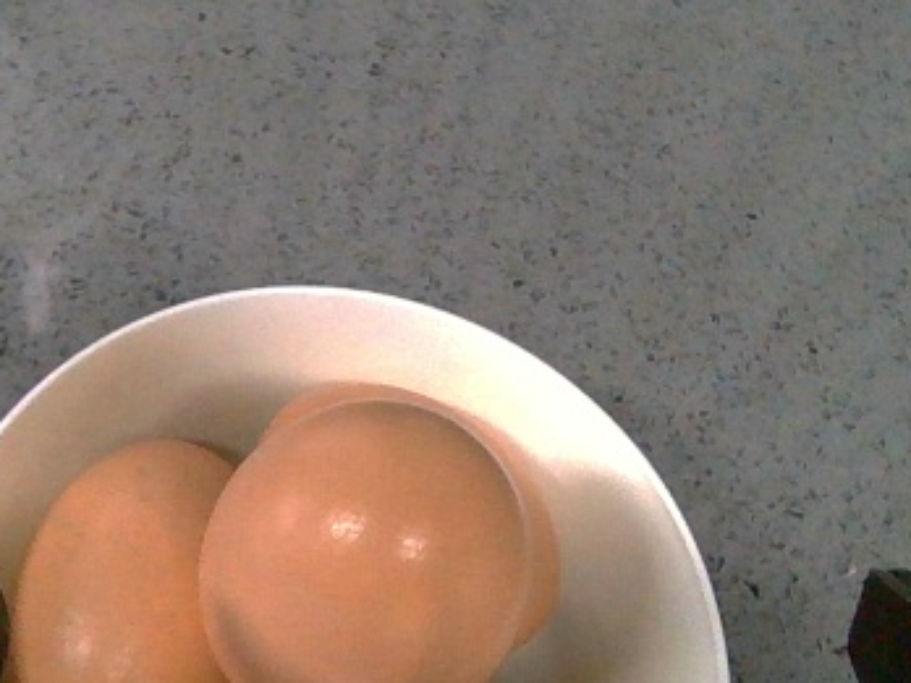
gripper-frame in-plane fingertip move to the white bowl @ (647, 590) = right 4 centimeters, down 4 centimeters
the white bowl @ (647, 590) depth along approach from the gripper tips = 5 centimeters
